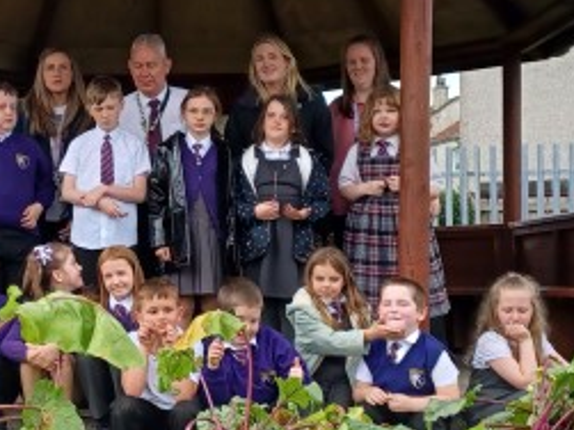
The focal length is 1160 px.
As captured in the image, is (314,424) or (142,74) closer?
(314,424)

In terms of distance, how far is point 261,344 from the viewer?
184 inches

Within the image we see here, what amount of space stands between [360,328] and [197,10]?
538cm

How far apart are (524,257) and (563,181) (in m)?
7.06

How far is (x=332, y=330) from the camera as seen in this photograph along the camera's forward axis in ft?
16.2

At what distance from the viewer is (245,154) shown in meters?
6.12

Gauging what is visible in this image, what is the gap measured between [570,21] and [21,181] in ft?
14.5

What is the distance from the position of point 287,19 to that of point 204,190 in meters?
4.08

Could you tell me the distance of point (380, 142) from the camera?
250 inches

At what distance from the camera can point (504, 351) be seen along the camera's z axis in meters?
4.90

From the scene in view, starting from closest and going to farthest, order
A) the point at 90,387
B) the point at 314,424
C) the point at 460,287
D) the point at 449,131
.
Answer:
1. the point at 314,424
2. the point at 90,387
3. the point at 460,287
4. the point at 449,131

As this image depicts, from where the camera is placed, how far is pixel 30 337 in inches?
83.3

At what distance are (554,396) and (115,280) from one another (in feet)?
8.82

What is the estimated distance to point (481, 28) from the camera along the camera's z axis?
375 inches

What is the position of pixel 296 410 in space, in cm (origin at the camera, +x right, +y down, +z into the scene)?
(2, 44, 261)

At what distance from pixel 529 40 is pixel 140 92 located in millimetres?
3791

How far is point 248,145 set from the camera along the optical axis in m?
6.56

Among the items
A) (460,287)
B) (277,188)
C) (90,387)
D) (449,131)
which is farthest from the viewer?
(449,131)

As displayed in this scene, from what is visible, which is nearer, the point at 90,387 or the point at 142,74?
the point at 90,387

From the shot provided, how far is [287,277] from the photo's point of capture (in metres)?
6.00

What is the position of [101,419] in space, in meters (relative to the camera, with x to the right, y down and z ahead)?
(-0.81, 0.90, 5.01)

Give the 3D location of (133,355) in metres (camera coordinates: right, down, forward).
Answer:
(-0.28, 0.26, 2.10)

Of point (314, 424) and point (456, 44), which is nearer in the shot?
point (314, 424)
